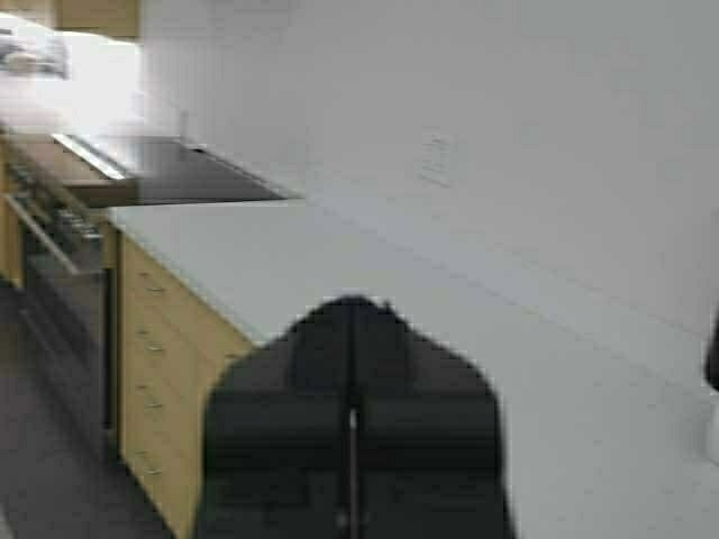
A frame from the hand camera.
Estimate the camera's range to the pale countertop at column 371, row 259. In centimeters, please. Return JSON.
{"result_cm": 163}
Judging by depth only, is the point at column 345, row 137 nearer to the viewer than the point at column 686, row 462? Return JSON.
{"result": false}
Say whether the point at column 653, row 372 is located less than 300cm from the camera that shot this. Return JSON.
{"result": true}
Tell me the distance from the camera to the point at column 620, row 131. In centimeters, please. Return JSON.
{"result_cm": 125}
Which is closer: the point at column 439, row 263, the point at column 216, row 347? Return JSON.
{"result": "point at column 216, row 347"}
